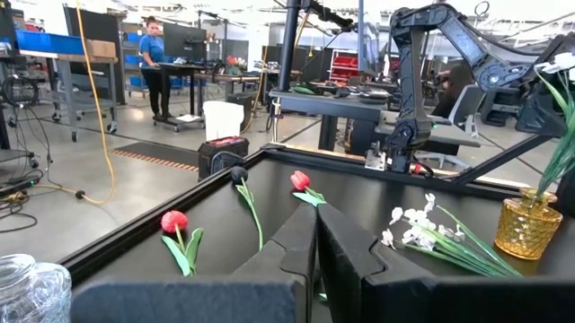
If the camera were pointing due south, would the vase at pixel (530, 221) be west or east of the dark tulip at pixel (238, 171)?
west
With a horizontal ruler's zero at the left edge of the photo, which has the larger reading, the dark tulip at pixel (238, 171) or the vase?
the vase
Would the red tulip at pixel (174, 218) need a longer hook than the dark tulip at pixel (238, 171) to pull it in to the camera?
no
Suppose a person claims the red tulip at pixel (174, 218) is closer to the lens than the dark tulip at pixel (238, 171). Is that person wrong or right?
right
